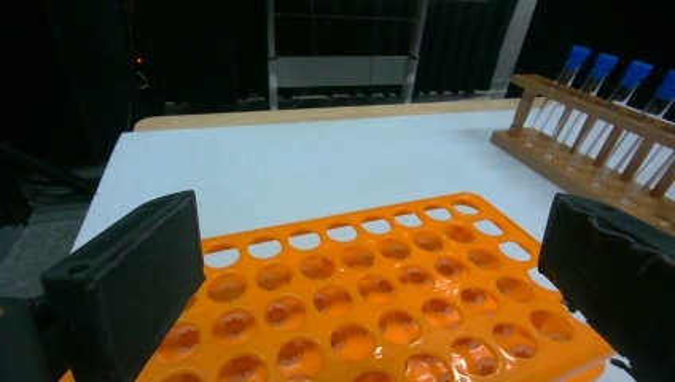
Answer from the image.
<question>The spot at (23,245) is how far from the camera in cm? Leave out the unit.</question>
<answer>106.5</answer>
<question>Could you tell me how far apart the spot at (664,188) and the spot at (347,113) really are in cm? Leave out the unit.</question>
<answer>38.7</answer>
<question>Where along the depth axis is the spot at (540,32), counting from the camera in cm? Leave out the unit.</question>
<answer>136.0</answer>
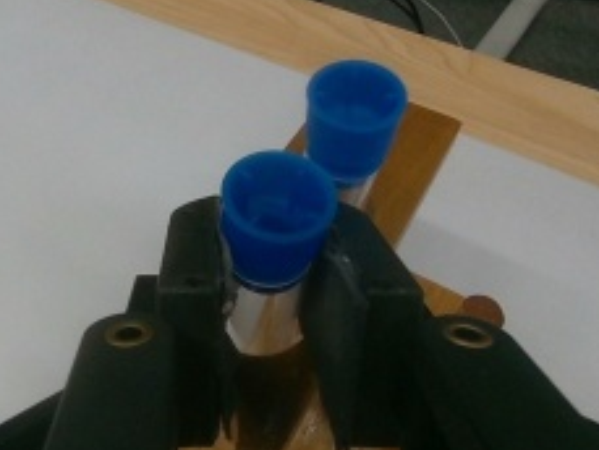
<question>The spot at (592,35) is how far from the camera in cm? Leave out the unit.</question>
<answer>147.4</answer>
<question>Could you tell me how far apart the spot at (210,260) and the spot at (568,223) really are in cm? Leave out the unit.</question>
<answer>21.0</answer>
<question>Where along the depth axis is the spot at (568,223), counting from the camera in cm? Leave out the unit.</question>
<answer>25.2</answer>
